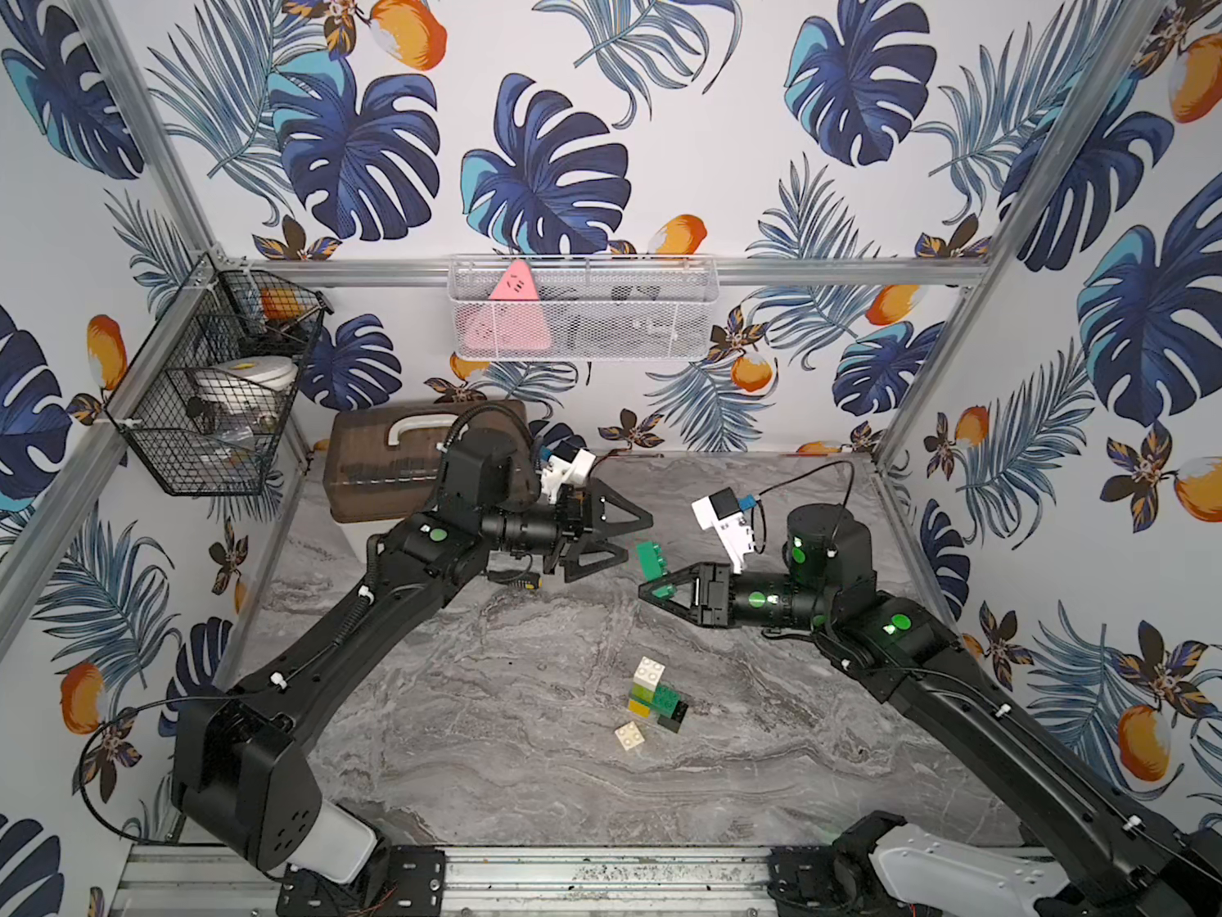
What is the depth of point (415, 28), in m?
0.72
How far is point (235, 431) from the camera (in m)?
0.86
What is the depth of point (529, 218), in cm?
90.2
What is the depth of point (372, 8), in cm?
71.2
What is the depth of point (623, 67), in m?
0.76
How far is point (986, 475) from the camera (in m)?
0.97
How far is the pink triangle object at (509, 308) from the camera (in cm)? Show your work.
Edges: (509, 266), (509, 349)
Real size ~ 11.9 cm
Apparent size = 349 - 266 = 83 px
Focal length ~ 610 px
Distance = focal length * real size / apparent size = 610 * 11.9 / 83 = 87.5 cm
